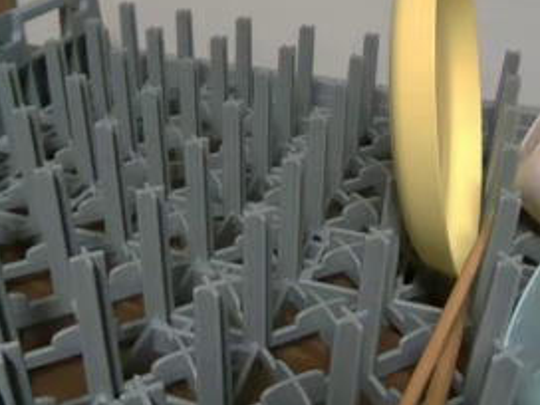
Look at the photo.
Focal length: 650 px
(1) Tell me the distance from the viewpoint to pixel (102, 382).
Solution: 28.2 cm
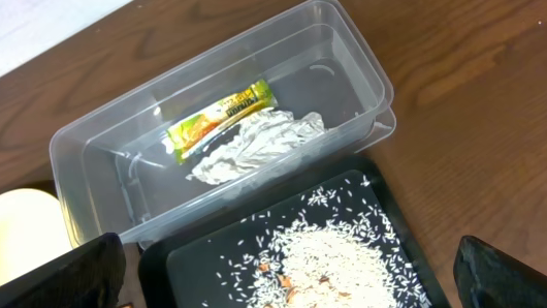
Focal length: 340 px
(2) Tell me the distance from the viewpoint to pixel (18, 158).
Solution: 47.0 cm
